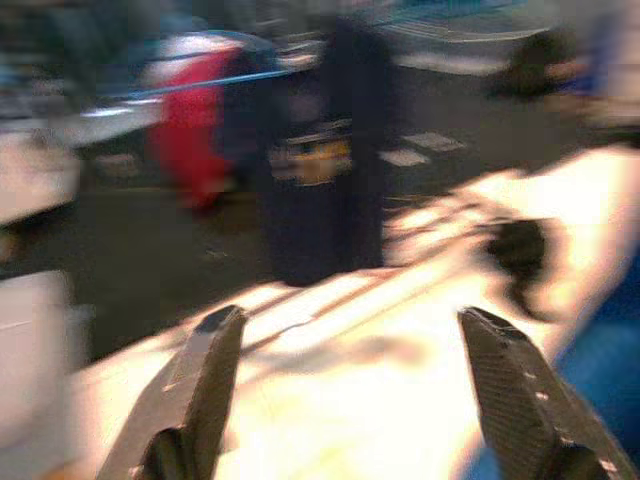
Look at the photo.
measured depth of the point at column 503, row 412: 3.3 inches
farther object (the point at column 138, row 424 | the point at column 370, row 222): The point at column 370, row 222
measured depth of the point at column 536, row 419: 2.9 inches
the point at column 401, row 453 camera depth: 32.1 inches
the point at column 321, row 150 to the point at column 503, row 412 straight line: 29.2 inches
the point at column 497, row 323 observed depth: 3.9 inches
